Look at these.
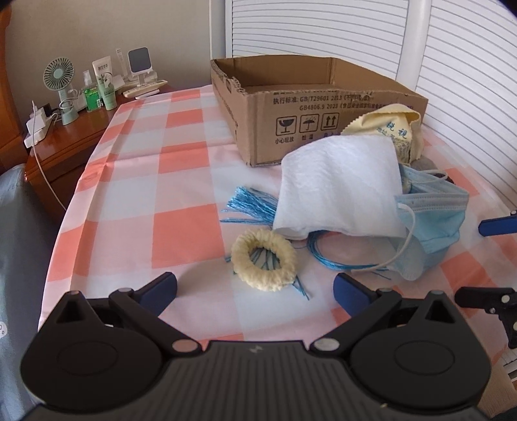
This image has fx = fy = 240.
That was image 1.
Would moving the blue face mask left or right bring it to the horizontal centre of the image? Left.
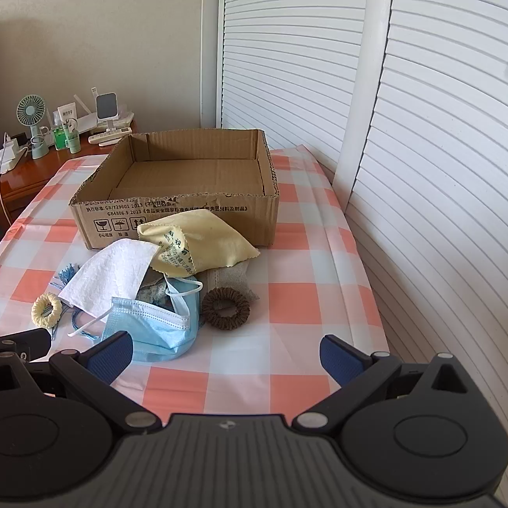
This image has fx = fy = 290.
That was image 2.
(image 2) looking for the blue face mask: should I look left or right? Left.
